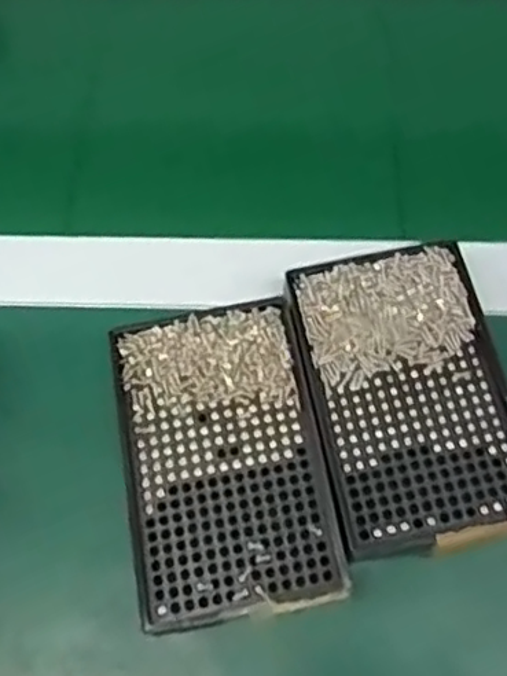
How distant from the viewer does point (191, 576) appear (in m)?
0.357

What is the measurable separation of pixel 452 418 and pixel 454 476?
26mm

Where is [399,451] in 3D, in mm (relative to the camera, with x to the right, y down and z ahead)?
(67, 51, 371)

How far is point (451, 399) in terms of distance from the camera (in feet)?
1.244

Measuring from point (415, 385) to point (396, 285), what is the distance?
4.9 centimetres

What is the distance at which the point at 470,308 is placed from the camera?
1.270ft

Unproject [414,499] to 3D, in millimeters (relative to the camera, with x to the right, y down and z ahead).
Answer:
(71, 70, 363)

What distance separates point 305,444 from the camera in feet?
1.226

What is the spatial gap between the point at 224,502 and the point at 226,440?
28mm

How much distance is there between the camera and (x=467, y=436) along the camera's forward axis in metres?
0.372

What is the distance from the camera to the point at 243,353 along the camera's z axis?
385mm

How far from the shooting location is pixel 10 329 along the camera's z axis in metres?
0.408

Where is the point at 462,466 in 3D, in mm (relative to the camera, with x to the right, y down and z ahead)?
(94, 57, 367)

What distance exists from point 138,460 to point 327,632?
4.87 inches

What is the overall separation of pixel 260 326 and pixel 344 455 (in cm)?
7.2

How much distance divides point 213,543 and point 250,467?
0.036 meters

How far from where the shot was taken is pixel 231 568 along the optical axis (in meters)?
0.358

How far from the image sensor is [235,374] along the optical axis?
38.4 centimetres
